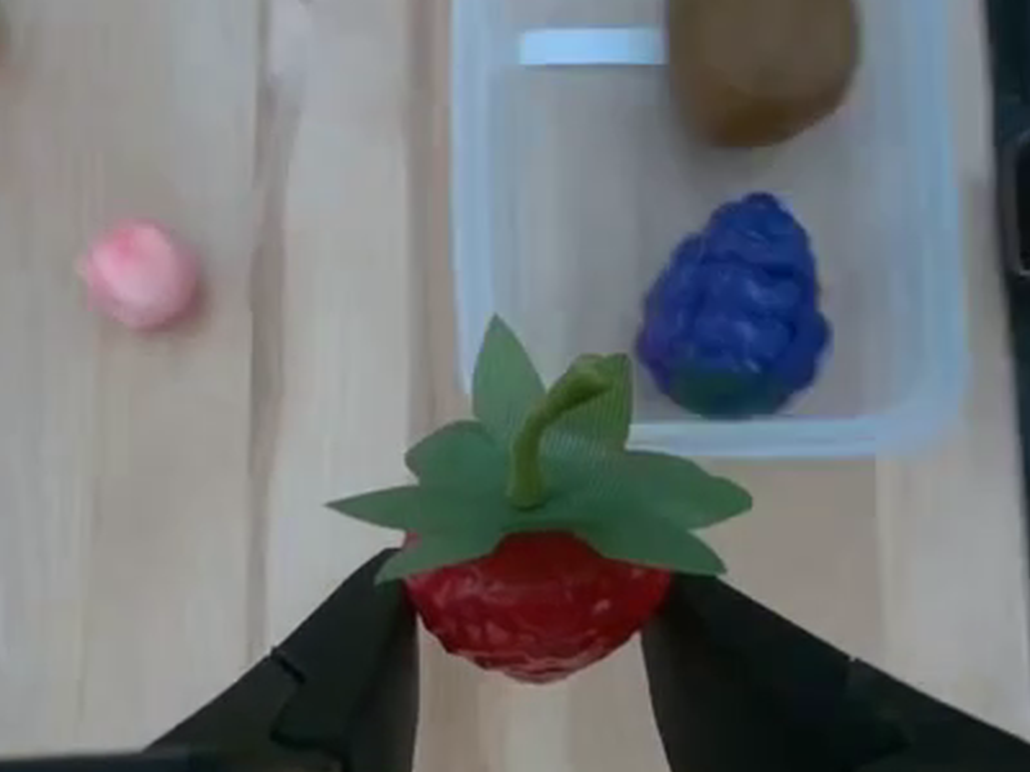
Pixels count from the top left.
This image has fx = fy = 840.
### Can you estimate how wide the pink berry at x=140, y=268 actually is? Give it in cm.
approximately 3.0 centimeters

### Say the depth of the pink berry at x=140, y=268. Give it in cm.
approximately 23.1 centimeters

### Distance of the brown kiwi from the lens? Give it in cm.
approximately 21.7 centimeters

